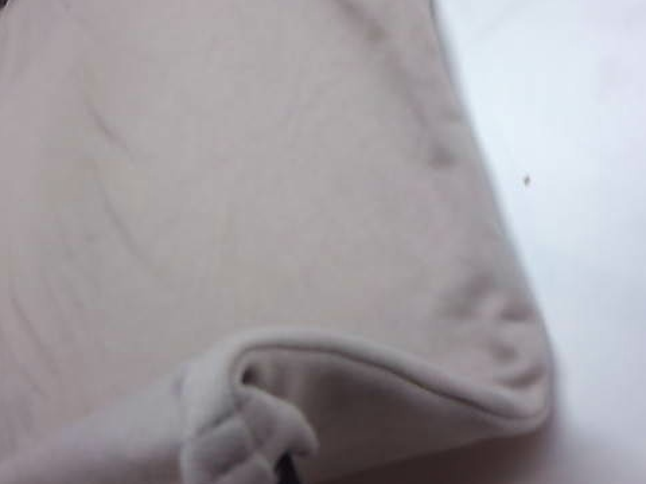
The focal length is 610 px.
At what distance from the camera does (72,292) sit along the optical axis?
0.37 meters

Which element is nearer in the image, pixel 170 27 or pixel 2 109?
pixel 170 27

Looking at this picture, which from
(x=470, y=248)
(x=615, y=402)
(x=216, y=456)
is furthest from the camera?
(x=470, y=248)

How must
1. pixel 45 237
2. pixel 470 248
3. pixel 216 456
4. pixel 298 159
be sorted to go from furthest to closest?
pixel 45 237 → pixel 298 159 → pixel 470 248 → pixel 216 456

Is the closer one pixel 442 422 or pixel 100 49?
pixel 442 422

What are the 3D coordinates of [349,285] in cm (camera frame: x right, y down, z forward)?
(0.9, 1.6, 22.1)

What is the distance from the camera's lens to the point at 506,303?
0.18m

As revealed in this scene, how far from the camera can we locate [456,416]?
0.16 metres

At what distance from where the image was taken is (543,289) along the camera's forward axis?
0.17 meters

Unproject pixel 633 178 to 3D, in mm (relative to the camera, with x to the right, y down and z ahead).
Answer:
(79, -17, 159)

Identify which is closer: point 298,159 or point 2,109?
point 298,159

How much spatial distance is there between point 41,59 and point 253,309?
0.34m

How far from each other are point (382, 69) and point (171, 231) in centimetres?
14.2

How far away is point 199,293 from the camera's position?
28.3cm

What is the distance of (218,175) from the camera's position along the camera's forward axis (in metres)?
0.29

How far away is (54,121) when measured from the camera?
43.5cm

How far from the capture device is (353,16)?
237 mm

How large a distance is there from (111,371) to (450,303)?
0.21 meters

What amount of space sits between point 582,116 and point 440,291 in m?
0.07

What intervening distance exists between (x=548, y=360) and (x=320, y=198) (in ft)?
0.34

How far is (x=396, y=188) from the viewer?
0.21 metres

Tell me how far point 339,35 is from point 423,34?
0.04 meters

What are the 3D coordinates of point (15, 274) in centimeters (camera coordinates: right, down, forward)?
(-22.1, 2.4, 43.8)
